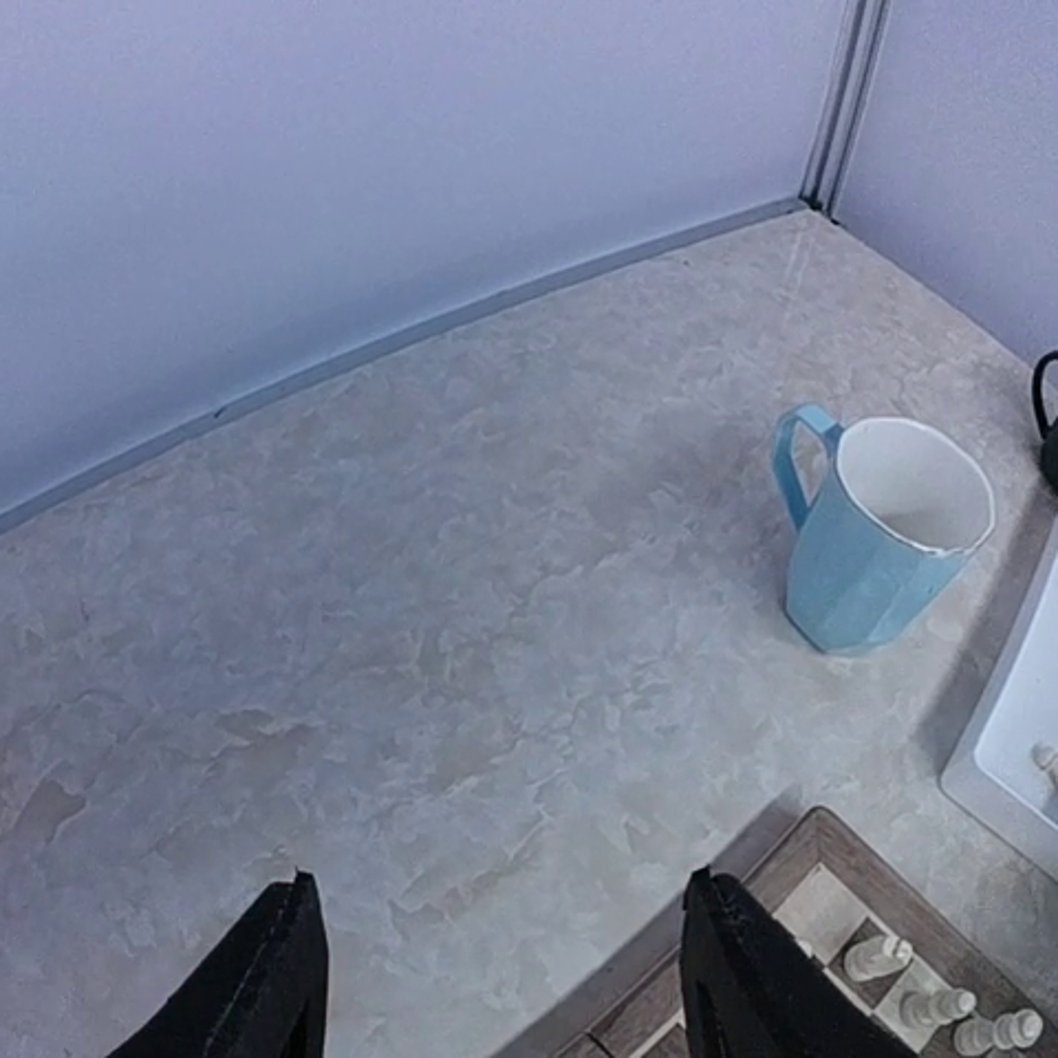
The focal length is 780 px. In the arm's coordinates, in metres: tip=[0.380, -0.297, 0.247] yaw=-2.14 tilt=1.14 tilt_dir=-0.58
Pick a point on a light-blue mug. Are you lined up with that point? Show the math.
Light-blue mug: pixel (845, 600)
Going straight down, the gripper lands at: (483, 1021)
Error right in the image ≈ 0.171 m
Error up in the image ≈ 0.169 m
Image right, in the arm's axes = (cos(yaw), sin(yaw)) = (cos(-2.14), sin(-2.14)) = (-0.539, -0.842)
Image up, in the arm's axes = (-sin(yaw), cos(yaw)) = (0.842, -0.539)
Move = error right × image right + error up × image up = 0.171 × (-0.539, -0.842) + 0.169 × (0.842, -0.539) = (0.050, -0.235) m
Target = tip + move = (0.380, -0.297) + (0.050, -0.235) = (0.430, -0.532) m
Distance to move = √(0.050² + (-0.235)²) = 0.240 m
Lined up (within 0.02 m)? 0.240 ≥ 0.02, so no
